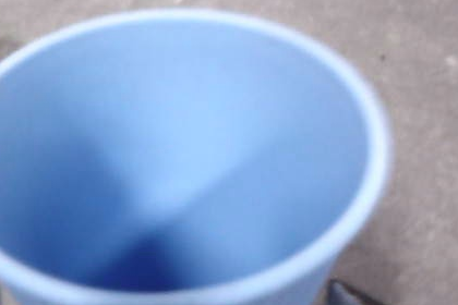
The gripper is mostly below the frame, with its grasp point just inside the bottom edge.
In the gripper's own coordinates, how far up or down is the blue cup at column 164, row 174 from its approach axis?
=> 0.026 m up
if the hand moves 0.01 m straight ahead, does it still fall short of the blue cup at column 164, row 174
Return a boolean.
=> true
